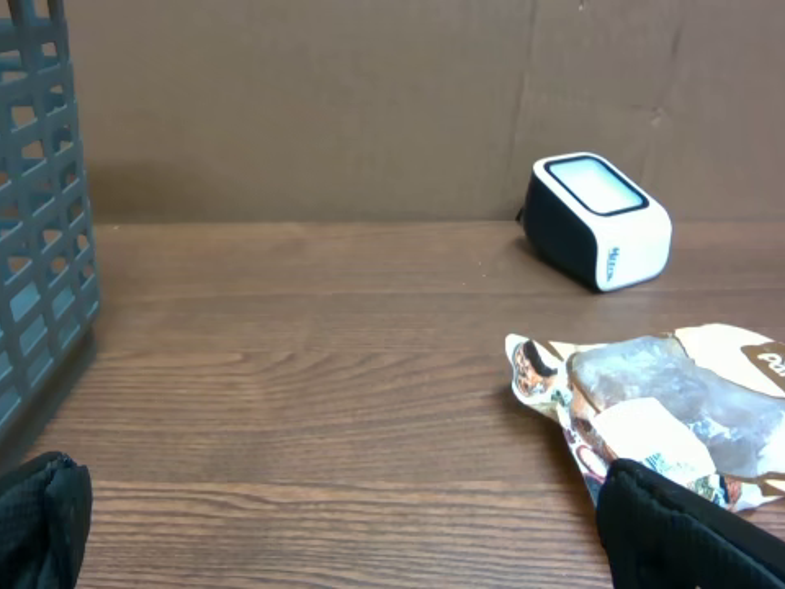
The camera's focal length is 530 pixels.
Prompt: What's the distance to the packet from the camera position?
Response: 0.302 meters

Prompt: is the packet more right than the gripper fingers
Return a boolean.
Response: True

